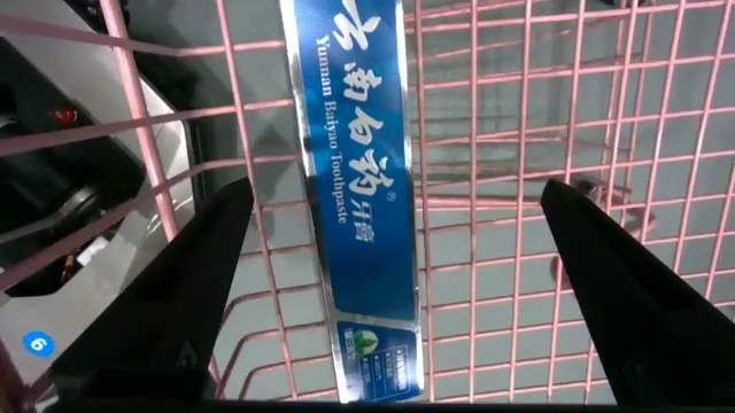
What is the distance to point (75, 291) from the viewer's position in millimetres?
654

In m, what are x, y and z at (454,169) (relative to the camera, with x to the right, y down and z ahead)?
(0.187, -0.080, 0.759)

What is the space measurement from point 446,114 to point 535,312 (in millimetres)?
505

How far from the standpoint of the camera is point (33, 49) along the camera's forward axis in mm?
547

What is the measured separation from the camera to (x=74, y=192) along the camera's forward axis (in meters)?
0.66

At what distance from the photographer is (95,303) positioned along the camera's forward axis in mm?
658

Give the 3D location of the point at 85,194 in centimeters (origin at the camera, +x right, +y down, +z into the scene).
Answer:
(-48.4, -2.6, 66.2)

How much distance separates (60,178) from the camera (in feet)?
2.10

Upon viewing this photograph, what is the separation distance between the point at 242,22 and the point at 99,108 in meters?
0.32

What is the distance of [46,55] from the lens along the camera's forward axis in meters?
0.55

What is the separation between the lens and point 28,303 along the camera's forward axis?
0.66m

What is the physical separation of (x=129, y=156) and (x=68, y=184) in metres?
0.16

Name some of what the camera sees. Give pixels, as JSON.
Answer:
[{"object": "blue toothpaste box", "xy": [354, 218]}]

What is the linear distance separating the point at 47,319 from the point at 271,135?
0.52 m

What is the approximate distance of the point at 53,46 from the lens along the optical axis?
1.784 ft
